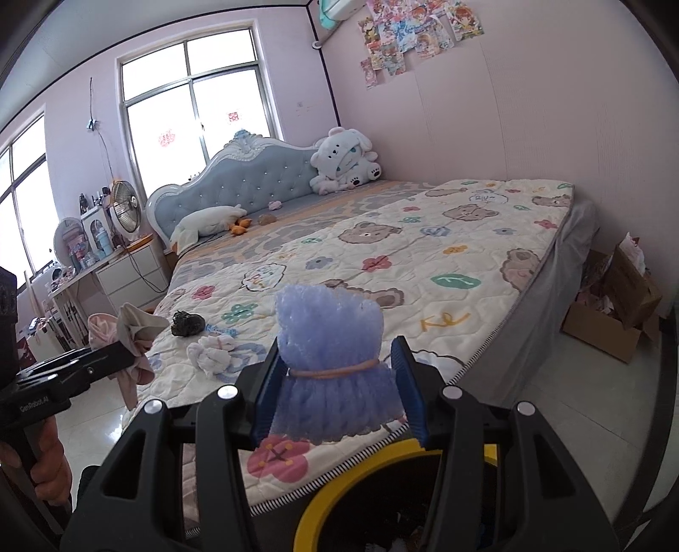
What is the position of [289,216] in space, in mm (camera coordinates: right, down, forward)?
(-354, -406, 1724)

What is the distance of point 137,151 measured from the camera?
1.697 meters

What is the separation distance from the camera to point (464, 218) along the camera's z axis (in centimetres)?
87.7

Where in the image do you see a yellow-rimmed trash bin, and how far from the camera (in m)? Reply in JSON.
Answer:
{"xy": [339, 488], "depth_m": 0.223}

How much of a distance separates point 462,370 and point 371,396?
283mm

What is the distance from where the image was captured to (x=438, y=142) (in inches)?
62.56

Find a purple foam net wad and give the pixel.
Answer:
[331, 365]

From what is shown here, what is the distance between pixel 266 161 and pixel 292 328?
2.405 meters

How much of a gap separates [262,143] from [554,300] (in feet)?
8.004

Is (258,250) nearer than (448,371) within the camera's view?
No

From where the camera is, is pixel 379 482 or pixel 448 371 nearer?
pixel 379 482

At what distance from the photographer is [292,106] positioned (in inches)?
87.06

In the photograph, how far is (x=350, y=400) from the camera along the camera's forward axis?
95 millimetres

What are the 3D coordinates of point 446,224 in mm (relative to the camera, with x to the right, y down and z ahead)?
(367, -178, 849)

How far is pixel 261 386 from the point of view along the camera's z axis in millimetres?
82

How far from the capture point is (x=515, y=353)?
38.0 cm

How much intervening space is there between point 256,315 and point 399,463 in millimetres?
430

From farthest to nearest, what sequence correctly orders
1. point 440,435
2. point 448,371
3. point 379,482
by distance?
point 448,371
point 379,482
point 440,435

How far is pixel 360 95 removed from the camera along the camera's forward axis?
2018 millimetres
